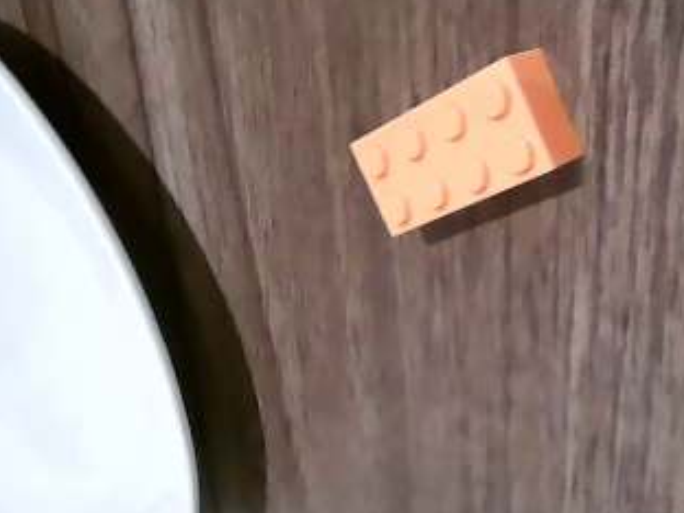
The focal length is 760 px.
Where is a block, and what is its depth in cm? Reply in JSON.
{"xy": [498, 130], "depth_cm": 10.8}
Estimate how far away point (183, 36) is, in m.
0.15
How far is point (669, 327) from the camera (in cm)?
11.3
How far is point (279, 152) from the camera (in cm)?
15.0
